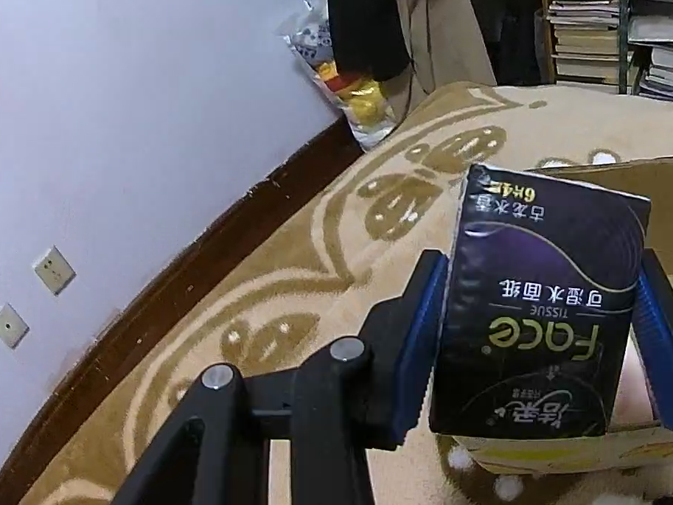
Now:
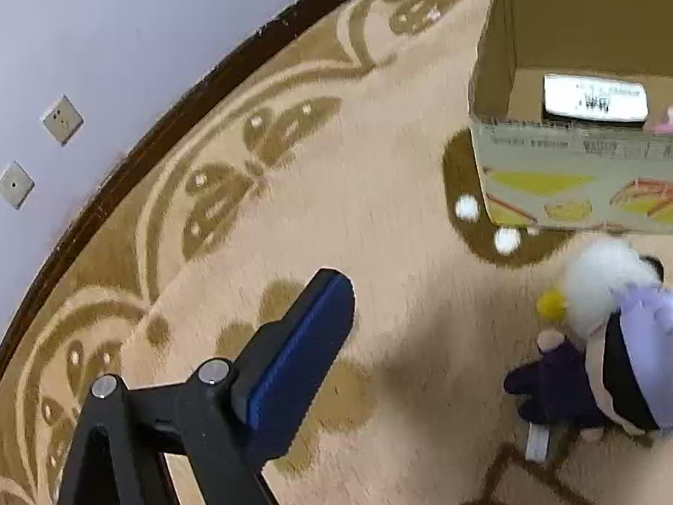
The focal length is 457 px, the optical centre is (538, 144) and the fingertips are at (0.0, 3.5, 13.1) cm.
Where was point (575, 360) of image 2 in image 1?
out of view
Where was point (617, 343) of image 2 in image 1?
out of view
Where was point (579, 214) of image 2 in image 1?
[586, 465]
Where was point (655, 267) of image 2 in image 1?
out of view
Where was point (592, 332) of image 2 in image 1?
out of view
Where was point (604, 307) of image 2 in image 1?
out of view
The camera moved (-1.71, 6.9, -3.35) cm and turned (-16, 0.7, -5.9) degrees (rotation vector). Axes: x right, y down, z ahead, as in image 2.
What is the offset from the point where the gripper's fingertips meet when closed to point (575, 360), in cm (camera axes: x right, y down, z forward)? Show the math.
Same point in image 1: out of view, so can't triangulate
Depth by eye ≈ 20.3 cm
Right of the camera ≈ 1.8 cm
Down from the camera ≈ 10.5 cm
From the fingertips = (right, down, depth) - fingertips = (1.8, 10.5, 20.3) - (0.0, 3.5, 13.1) = (1.8, 7.0, 7.2) cm
Between the fingers? no
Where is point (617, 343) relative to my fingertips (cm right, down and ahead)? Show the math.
Same point in image 1: out of view, so can't triangulate
Depth by eye ≈ 19.0 cm
Right of the camera ≈ 3.6 cm
Down from the camera ≈ 9.0 cm
From the fingertips = (right, down, depth) - fingertips = (3.6, 9.0, 19.0) - (0.0, 3.5, 13.1) = (3.6, 5.5, 5.9) cm
Between the fingers? no
